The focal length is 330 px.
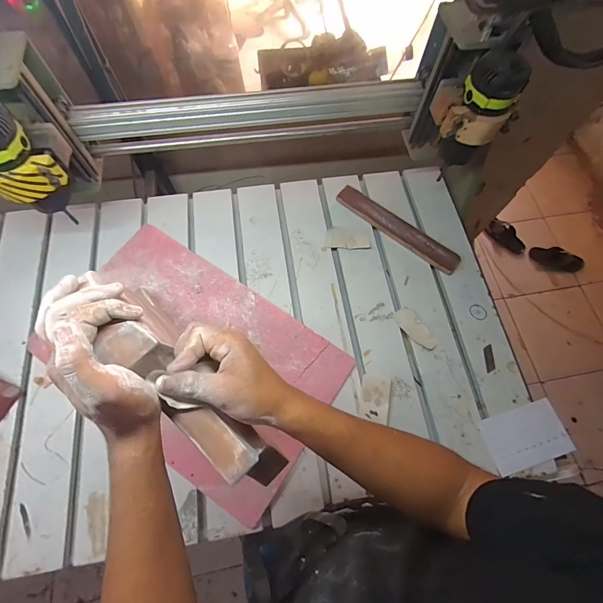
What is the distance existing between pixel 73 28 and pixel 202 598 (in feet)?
5.08

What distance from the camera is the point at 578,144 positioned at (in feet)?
5.97

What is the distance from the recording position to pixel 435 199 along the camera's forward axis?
29.38 inches

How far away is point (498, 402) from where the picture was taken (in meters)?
0.61

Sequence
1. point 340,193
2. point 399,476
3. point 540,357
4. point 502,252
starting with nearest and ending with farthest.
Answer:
point 399,476 < point 340,193 < point 540,357 < point 502,252

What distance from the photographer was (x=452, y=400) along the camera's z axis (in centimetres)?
61.2

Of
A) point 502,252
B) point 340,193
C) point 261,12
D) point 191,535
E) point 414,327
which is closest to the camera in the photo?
point 191,535

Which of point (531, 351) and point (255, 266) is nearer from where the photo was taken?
point (255, 266)

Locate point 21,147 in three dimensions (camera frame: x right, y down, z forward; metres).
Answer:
(-0.398, -0.219, 0.464)

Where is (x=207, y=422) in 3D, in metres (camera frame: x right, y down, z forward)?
(-0.089, 0.114, 0.308)

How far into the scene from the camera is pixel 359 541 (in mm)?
389

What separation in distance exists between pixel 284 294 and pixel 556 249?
60.44 inches

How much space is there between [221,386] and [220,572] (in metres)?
1.22

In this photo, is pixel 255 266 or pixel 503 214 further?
pixel 503 214

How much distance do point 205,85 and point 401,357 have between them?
0.91 meters

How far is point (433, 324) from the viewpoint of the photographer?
66.0 cm

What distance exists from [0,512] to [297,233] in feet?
2.35

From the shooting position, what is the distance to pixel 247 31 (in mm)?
2251

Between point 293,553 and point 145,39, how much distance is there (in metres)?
1.14

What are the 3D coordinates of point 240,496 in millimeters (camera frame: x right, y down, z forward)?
(-99, 316, 528)

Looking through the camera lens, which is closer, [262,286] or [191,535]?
[191,535]

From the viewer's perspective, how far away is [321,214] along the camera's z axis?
29.78 inches

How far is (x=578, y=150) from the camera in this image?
6.033 ft
